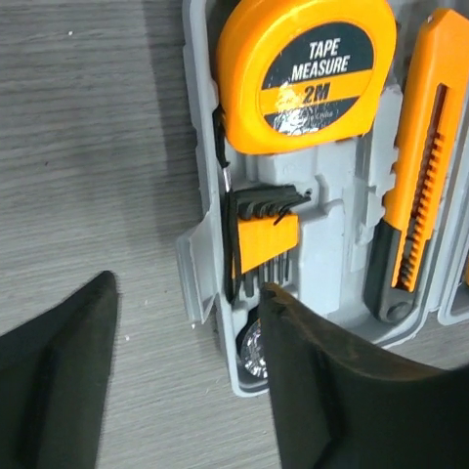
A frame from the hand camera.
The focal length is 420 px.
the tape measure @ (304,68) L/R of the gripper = right
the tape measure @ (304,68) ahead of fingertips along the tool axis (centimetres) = 4
